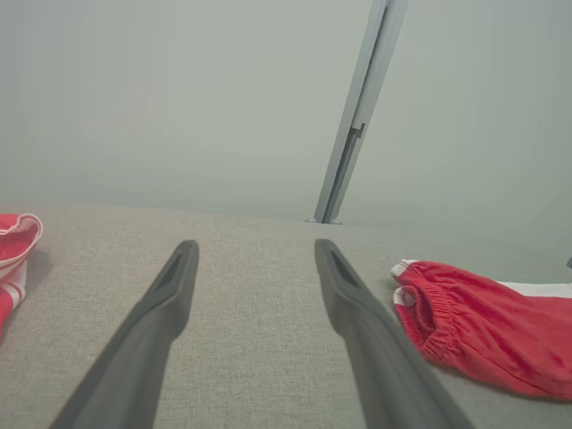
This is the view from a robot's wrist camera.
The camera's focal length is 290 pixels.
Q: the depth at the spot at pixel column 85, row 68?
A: About 537mm
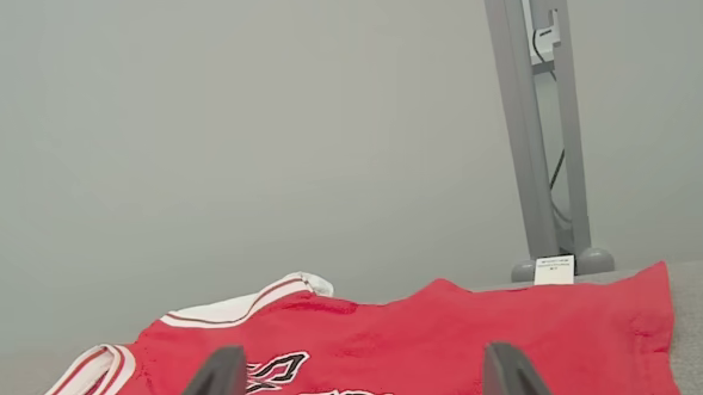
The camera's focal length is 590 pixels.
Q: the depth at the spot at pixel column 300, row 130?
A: About 695mm
